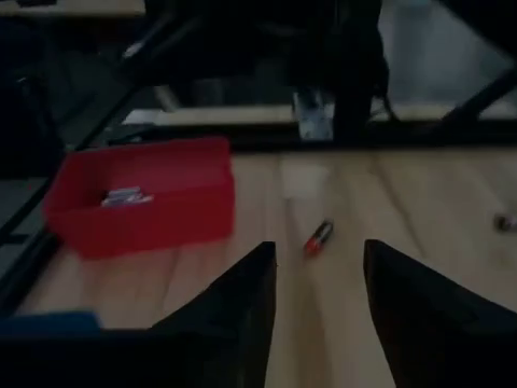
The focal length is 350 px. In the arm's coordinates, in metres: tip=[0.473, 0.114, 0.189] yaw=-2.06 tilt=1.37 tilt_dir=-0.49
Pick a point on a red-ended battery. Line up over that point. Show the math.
Red-ended battery: at (319, 237)
Spot straight below the gripper: below the picture
Offset right in the picture ~ 0.016 m
Offset up in the picture ~ 0.211 m
Picture right, in the arm's axes = (cos(yaw), sin(yaw)) = (cos(-2.06), sin(-2.06)) = (-0.470, -0.883)
Picture up, in the arm's axes = (-sin(yaw), cos(yaw)) = (0.883, -0.470)
Move = offset right * picture right + offset up * picture up = 0.016 * (-0.470, -0.883) + 0.211 * (0.883, -0.470) = (0.179, -0.113) m
Target = tip + move = (0.473, 0.114) + (0.179, -0.113) = (0.652, 0.001) m
Length of the move = sqrt(0.179**2 + (-0.113)**2) = 0.212 m
Lined up before the move (within 0.02 m)? 0.212 >= 0.02, so no
